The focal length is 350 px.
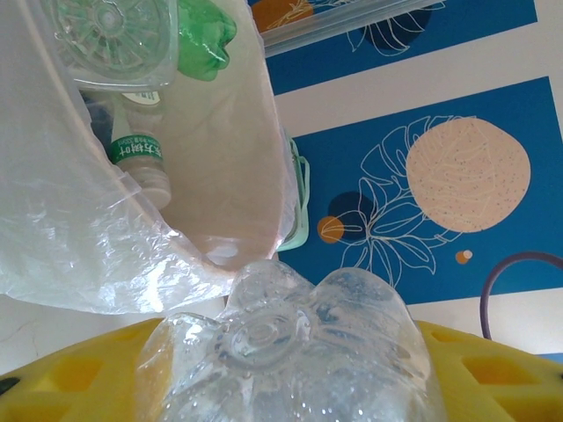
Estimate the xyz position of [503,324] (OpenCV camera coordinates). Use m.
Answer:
(0.448, 0.231, 0.692)

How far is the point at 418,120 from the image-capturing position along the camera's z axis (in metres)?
0.742

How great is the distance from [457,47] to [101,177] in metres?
0.815

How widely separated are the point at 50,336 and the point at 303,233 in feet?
1.436

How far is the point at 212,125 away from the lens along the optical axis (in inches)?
13.21

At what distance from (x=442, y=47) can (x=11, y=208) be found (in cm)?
82.6

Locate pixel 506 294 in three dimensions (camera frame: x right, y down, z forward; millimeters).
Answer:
(453, 169, 692)

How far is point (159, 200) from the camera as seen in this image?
0.851 ft

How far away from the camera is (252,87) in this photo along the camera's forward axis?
32.6 cm

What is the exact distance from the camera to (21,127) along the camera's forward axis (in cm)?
9.8

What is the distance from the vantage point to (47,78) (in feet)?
0.310

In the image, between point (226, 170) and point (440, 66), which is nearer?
point (226, 170)

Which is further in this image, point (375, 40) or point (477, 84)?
point (375, 40)

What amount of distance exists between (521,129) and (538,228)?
7.87 inches

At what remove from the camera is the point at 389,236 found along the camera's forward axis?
2.471ft

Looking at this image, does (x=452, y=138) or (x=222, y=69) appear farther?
(x=452, y=138)

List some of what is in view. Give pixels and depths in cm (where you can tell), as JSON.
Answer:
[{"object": "clear bottle", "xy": [290, 338]}, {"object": "bin", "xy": [230, 188], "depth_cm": 32.0}, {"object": "blue wall panel", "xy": [413, 158], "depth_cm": 74.3}, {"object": "green-labelled bottle", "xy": [142, 157], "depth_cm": 25.2}, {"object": "green bottle", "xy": [204, 36], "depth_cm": 27.8}]

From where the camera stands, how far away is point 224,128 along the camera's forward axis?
333mm
